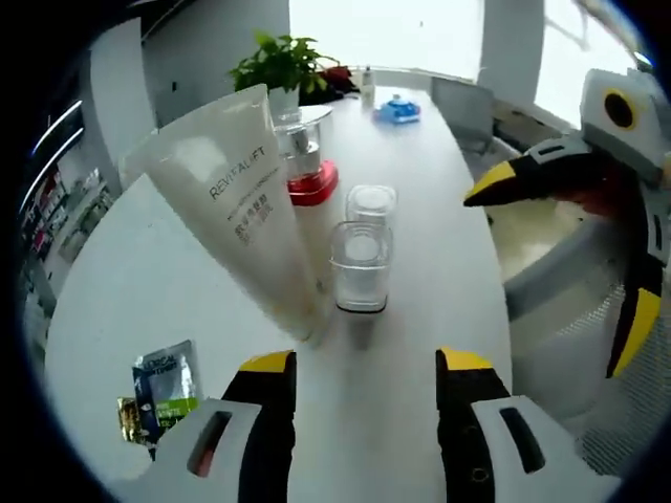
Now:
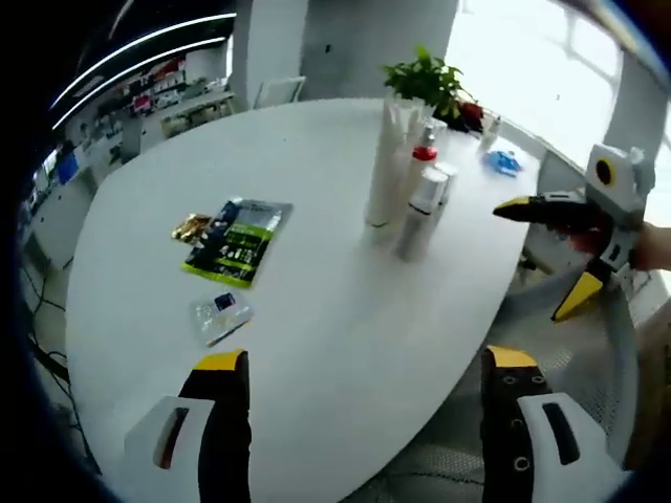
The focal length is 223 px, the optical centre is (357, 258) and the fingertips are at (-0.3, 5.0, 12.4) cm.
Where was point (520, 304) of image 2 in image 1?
[523, 299]
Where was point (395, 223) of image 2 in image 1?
[324, 298]
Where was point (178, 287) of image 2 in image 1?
out of view
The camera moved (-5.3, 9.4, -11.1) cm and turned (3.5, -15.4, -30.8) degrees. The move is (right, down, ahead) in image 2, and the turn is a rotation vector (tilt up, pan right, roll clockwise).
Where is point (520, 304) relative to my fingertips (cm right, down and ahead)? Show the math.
Same point in image 1: (523, 299)
Lens distortion: too large to triangulate
Depth by eye ≈ 24.1 cm
Right of the camera ≈ 22.4 cm
Down from the camera ≈ 6.3 cm
From the fingertips = (right, down, depth) - fingertips = (22.4, 6.3, 24.1) - (-0.3, 5.0, 12.4) = (22.7, 1.3, 11.7) cm
If I closed now, would that point be between the fingertips? no
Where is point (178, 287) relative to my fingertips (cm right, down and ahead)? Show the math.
Same point in image 1: out of view, so can't triangulate
Depth by eye ≈ 21.3 cm
Right of the camera ≈ -22.7 cm
Down from the camera ≈ 3.7 cm
From the fingertips = (right, down, depth) - fingertips = (-22.7, 3.7, 21.3) - (-0.3, 5.0, 12.4) = (-22.4, -1.3, 8.9) cm
If I closed now, would that point be between the fingertips? no
